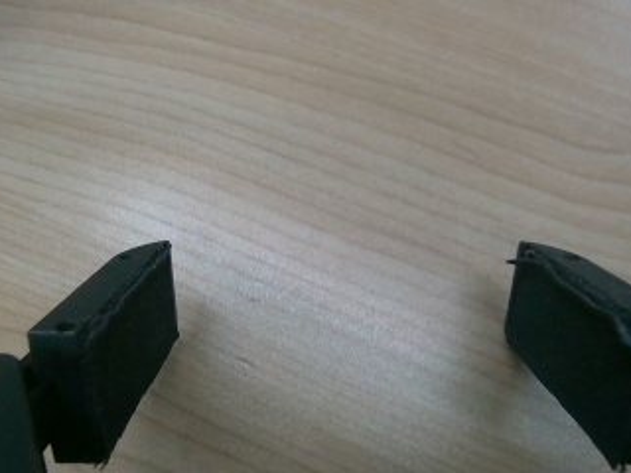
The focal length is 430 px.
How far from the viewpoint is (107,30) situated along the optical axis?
14.4 cm

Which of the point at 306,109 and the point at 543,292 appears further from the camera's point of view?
the point at 306,109

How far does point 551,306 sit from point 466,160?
5.8 cm

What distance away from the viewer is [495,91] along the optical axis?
0.133m

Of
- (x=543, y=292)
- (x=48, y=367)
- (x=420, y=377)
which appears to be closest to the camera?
(x=48, y=367)

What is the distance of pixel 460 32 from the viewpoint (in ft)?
0.467

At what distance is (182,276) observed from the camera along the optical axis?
110 mm

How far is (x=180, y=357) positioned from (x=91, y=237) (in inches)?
1.66

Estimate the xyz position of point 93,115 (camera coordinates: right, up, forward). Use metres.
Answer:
(-0.069, 0.038, 0.130)

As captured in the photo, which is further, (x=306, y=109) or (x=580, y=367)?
(x=306, y=109)

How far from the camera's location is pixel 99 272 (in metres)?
0.073

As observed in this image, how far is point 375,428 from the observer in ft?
0.315

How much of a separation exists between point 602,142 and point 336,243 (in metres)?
0.084

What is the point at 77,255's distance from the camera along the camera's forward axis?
11.3cm

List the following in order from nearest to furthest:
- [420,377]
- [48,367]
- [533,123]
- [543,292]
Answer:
[48,367]
[543,292]
[420,377]
[533,123]

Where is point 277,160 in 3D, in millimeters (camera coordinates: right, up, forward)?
(-11, 22, 124)

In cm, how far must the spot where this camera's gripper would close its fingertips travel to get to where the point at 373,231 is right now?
1.2

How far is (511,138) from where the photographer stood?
4.95 inches

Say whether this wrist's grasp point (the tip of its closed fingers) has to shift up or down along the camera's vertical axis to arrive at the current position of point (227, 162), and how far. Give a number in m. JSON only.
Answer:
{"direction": "up", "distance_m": 0.028}

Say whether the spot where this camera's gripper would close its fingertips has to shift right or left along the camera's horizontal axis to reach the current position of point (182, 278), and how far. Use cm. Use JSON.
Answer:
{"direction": "left", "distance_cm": 4.0}

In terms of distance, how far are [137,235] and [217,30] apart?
77 mm

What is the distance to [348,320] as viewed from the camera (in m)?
0.106

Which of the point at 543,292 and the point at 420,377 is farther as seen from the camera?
the point at 420,377

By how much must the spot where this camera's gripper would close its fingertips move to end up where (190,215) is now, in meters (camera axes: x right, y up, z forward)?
(-0.040, 0.012, 0.004)

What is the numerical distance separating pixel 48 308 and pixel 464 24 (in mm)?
152

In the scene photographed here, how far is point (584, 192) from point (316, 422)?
94 millimetres

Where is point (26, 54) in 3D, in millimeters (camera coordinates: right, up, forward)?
(-97, 61, 141)
